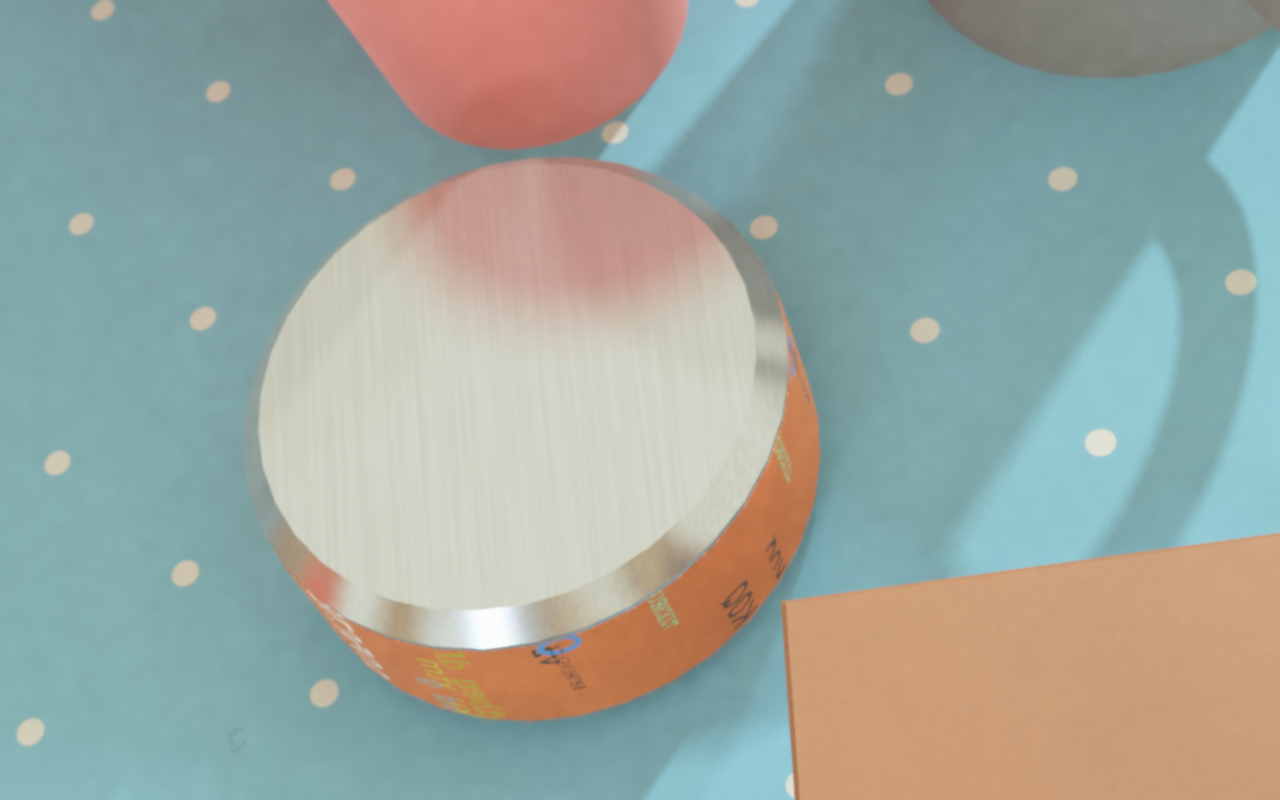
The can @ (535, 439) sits 37.3 centimetres from the camera.
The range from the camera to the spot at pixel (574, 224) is 39.1 centimetres.
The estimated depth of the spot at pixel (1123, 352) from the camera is 39.7 centimetres.
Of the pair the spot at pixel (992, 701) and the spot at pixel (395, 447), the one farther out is the spot at pixel (395, 447).
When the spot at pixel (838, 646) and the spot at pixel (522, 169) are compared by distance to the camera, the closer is the spot at pixel (838, 646).
